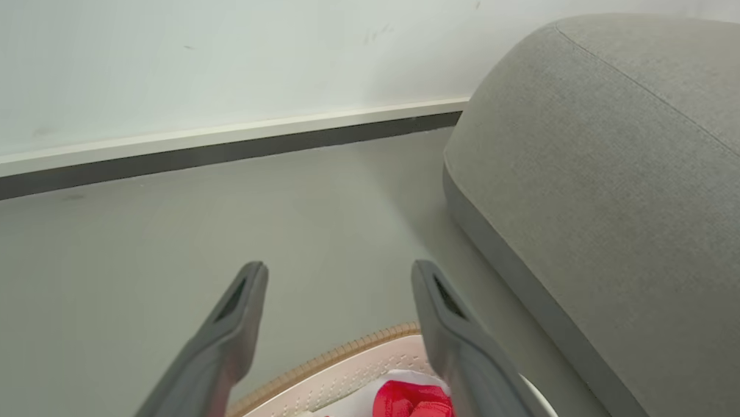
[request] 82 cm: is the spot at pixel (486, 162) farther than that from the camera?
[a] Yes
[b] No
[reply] b
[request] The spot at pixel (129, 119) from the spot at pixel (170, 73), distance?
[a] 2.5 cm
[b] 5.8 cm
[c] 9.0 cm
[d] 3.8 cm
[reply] c
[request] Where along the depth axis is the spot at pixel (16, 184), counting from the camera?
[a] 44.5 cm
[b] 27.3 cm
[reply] a
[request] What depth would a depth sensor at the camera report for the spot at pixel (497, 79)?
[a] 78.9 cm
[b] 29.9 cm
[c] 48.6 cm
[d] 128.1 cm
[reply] c
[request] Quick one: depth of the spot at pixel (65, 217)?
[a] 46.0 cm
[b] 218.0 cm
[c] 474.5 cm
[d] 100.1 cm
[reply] a
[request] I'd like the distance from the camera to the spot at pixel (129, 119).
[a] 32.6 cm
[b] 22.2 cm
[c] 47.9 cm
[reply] c
